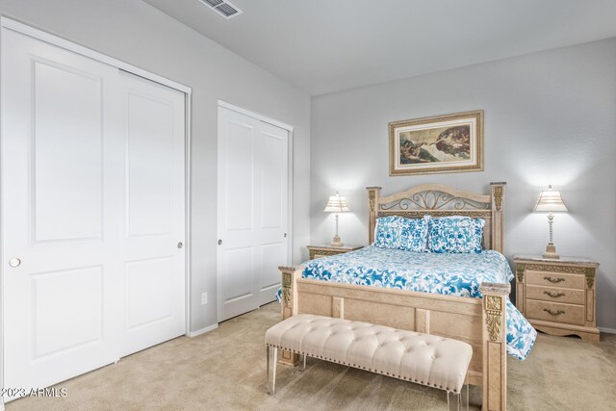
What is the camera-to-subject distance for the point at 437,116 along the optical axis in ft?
13.9

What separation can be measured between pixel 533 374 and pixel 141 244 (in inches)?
125

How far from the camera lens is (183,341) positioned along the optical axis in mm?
3107

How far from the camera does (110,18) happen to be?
2596 millimetres

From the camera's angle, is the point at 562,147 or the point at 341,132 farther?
the point at 341,132

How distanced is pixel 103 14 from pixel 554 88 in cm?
429

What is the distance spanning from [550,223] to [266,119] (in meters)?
3.37

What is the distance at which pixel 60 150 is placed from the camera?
2.33 m

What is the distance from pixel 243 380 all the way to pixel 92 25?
2.78m

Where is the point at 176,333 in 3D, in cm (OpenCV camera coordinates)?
(-123, 120, 319)

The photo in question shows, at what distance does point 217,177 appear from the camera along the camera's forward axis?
11.7 ft

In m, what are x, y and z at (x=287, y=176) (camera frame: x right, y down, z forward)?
(-0.29, -0.40, 4.73)

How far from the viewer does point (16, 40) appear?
7.02 feet

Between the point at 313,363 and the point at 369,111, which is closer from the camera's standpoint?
the point at 313,363

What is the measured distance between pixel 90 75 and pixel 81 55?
0.14m

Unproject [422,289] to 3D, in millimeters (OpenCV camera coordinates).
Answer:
(759, 558, 2271)

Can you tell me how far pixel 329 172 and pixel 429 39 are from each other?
85.1 inches

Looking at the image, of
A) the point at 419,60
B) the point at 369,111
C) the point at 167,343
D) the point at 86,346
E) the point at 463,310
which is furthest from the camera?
the point at 369,111

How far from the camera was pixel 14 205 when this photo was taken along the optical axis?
2125 millimetres

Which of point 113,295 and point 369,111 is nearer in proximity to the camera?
point 113,295

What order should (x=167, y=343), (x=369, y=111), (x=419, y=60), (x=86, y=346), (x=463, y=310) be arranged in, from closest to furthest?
1. (x=463, y=310)
2. (x=86, y=346)
3. (x=167, y=343)
4. (x=419, y=60)
5. (x=369, y=111)

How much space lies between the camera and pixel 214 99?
3.51 meters

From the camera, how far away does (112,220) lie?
2.64 meters
